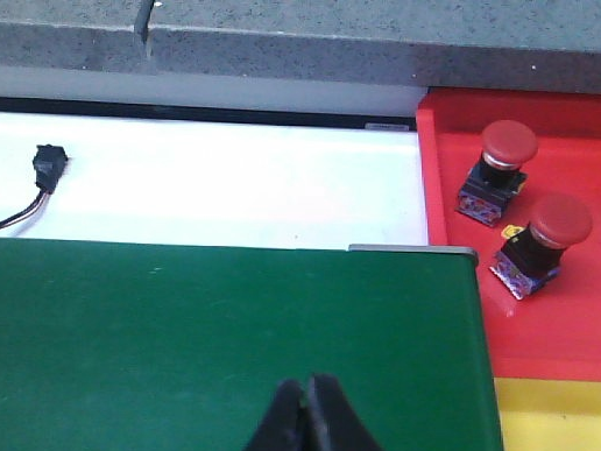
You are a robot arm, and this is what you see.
Could you tell me whether the red button at (510, 142) would fit into a gap 1.7 centimetres wide? Reply YES or NO. Answer: NO
How far off is the yellow tray at (563, 425) from whoever took this picture? In cm, please. Spell it out. Answer: Thirty-six centimetres
